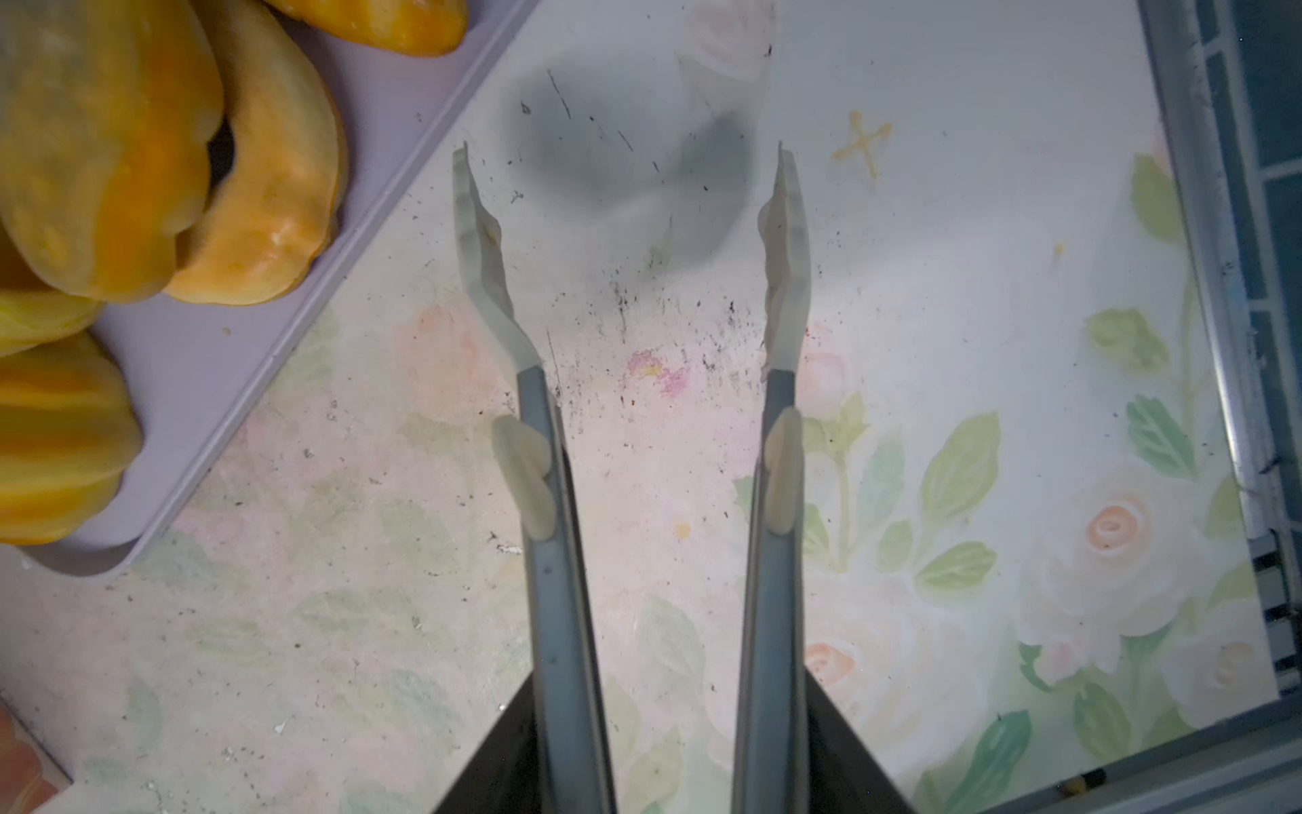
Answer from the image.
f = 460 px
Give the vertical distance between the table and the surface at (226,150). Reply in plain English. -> Its height is 1.1 inches.
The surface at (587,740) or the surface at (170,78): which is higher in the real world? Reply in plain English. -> It's the surface at (587,740).
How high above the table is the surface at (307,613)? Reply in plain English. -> It's 0.0 inches up.
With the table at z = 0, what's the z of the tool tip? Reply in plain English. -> The tips are 4.7 inches up.
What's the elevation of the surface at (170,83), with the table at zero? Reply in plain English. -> It's 2.1 inches up.
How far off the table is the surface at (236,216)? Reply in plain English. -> Its height is 1.2 inches.
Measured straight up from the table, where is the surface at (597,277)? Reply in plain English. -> It's 0.0 inches up.
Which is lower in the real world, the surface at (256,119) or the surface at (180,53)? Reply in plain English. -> It's the surface at (256,119).
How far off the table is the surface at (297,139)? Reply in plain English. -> Its height is 1.1 inches.
